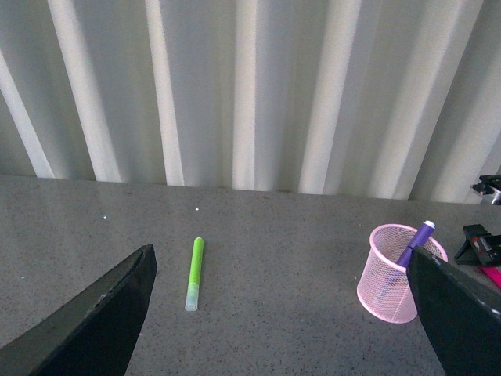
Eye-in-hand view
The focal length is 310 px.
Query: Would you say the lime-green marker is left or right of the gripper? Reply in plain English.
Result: Left, judging by the image.
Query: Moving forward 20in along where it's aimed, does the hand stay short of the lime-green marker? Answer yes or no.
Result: no
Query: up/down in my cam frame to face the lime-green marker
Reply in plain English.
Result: Needs to go down.
